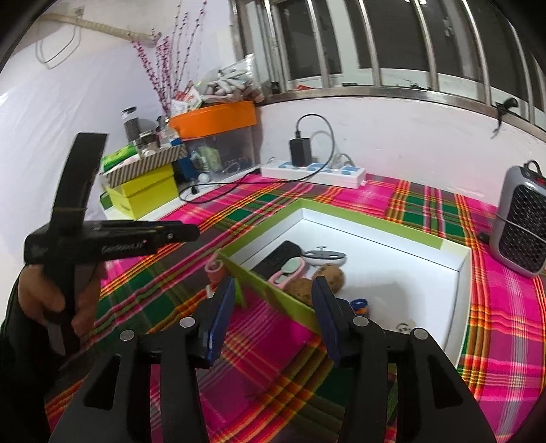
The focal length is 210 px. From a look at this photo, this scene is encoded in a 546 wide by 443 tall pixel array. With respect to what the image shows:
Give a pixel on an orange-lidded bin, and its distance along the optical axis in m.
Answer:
[218,136], 0.526 m

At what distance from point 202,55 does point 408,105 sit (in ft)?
2.472

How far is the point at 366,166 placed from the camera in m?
0.467

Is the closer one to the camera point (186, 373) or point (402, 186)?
point (186, 373)

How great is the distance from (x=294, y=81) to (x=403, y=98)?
39.5 cm

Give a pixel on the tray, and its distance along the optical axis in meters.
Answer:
[273, 290], 0.169 meters

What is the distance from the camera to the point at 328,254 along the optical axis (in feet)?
0.700

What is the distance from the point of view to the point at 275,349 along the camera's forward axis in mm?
151

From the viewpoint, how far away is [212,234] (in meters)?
0.324

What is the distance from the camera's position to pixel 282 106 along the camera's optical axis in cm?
53.5

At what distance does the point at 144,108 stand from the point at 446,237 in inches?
50.78

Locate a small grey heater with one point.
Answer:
(522, 222)

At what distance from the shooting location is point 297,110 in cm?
51.3

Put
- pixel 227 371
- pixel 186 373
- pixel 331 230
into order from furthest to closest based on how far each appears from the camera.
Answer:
1. pixel 331 230
2. pixel 227 371
3. pixel 186 373

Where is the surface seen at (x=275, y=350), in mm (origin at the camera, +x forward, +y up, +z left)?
(150, -99, -3)

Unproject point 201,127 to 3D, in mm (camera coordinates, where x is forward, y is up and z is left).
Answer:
(481, 266, 184)

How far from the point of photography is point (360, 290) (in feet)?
0.615

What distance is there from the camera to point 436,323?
0.131m

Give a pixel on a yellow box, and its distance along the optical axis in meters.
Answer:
[143,196], 0.442 meters

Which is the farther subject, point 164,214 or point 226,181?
point 226,181

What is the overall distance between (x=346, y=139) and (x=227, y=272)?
17.07 inches
